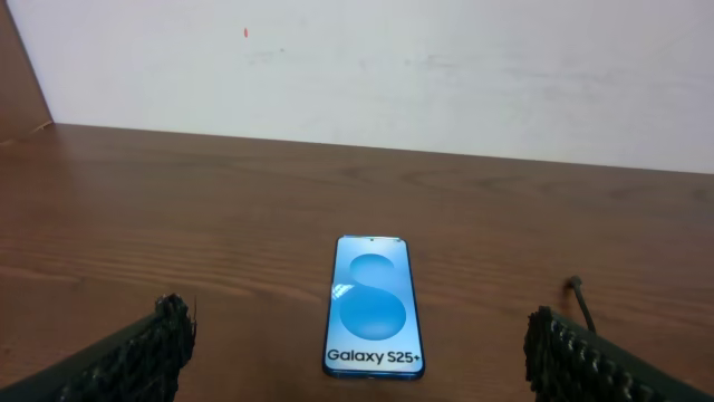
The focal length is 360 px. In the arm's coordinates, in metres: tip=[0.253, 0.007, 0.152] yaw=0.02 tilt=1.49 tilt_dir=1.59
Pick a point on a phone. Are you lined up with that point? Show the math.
Phone: pixel (373, 334)
Spot straight below the gripper: below the image
Error right in the image ≈ 0.021 m
Error up in the image ≈ 0.126 m
Image right, in the arm's axes = (cos(yaw), sin(yaw)) = (cos(0.02), sin(0.02)) = (1.000, 0.020)
Image up, in the arm's axes = (-sin(yaw), cos(yaw)) = (-0.020, 1.000)
Move = error right × image right + error up × image up = 0.021 × (1.000, 0.020) + 0.126 × (-0.020, 1.000) = (0.018, 0.126) m
Goal = tip + move = (0.253, 0.007) + (0.018, 0.126) = (0.271, 0.133) m
Length of the move = √(0.018² + 0.126²) = 0.127 m
Lined up (within 0.02 m)? 0.127 ≥ 0.02, so no
